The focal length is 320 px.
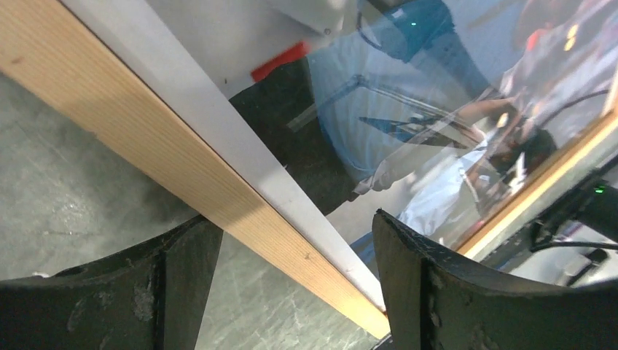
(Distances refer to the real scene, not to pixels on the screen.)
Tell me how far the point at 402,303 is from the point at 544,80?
0.218 meters

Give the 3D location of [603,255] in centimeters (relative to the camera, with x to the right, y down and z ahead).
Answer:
(70.5, 18.8, 74.4)

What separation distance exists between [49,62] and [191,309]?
0.284 feet

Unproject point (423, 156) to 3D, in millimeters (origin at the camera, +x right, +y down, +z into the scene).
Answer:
(74, -13, 201)

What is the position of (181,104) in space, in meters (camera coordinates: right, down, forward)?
(-0.043, -0.024, 0.106)

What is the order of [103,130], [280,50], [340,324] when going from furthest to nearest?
[340,324] > [280,50] > [103,130]

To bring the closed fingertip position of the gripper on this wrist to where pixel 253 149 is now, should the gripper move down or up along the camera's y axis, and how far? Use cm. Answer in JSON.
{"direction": "up", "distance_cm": 2.9}

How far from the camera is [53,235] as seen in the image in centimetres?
11.8

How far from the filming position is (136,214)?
0.131 metres

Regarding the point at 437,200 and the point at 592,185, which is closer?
the point at 437,200

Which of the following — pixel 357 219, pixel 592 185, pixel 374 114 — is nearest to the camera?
pixel 374 114

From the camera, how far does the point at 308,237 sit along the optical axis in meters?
0.176

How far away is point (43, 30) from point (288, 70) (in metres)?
0.077

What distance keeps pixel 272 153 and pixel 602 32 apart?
264 millimetres

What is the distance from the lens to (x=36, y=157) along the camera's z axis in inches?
4.05

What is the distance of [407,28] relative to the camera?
0.146m

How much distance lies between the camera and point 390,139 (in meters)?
0.179

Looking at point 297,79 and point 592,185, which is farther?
point 592,185

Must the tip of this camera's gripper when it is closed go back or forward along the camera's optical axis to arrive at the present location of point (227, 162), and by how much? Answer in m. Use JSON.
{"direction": "back", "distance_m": 0.024}

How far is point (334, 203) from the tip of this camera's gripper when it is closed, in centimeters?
3.7

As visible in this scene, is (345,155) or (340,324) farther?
(340,324)

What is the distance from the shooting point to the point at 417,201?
0.729 ft

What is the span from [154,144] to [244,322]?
151 mm

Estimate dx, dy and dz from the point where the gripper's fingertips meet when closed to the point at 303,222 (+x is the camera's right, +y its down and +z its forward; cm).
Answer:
(0.4, 0.7, 2.0)

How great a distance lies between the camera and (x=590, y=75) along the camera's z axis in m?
0.253

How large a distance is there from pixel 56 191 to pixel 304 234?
0.362 ft

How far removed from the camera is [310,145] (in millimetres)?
153
